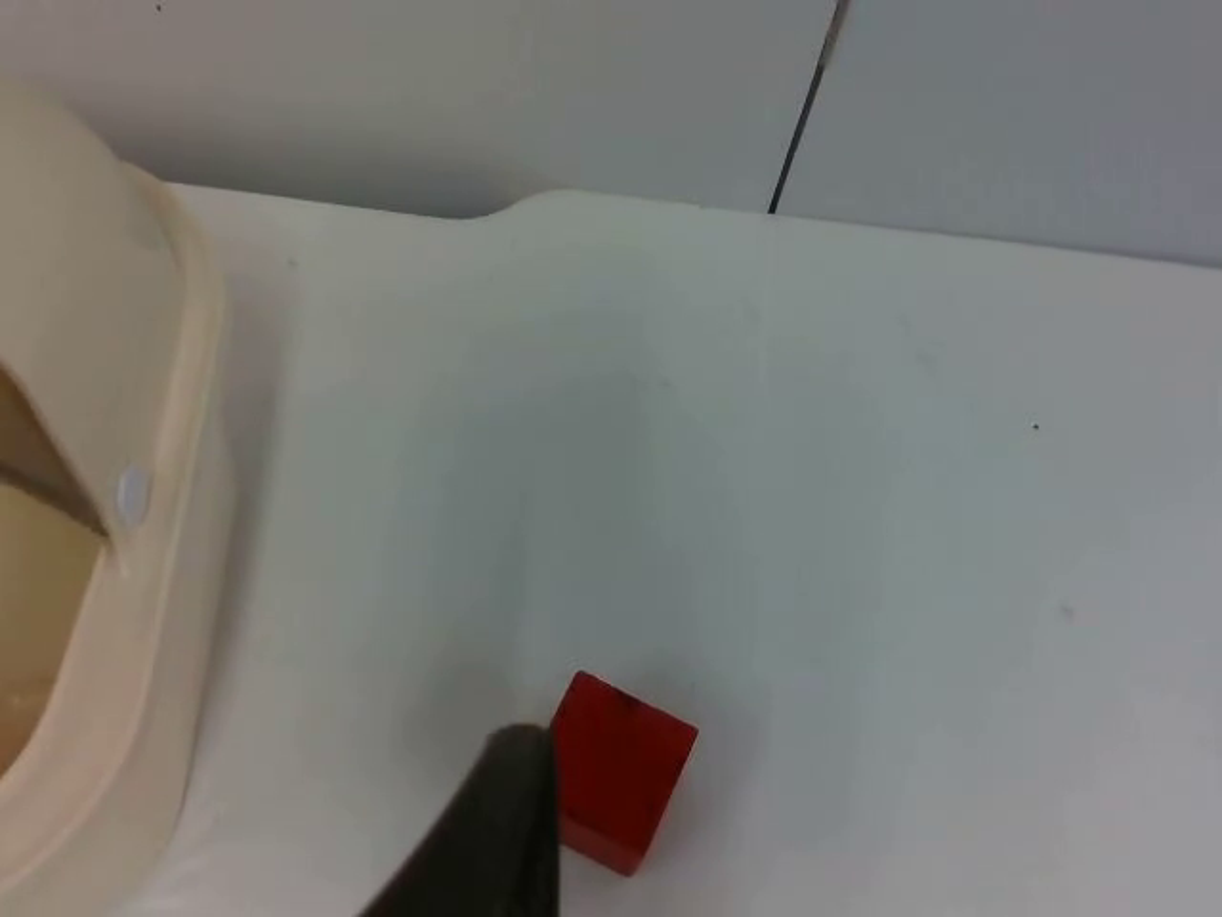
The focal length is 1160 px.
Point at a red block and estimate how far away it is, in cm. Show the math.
Position in the image: (621, 768)
Endpoints: (569, 846), (641, 701)
Apparent size = sqrt((641 - 569)**2 + (846 - 701)**2) = 162 px
Physical size ~ 6.0 cm
Distance from the camera = focal length * physical size / apparent size = 1160 * 6.0 / 162 = 43.0 cm
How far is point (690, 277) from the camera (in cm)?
56.9
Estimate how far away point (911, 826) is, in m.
0.46
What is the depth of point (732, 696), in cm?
47.3
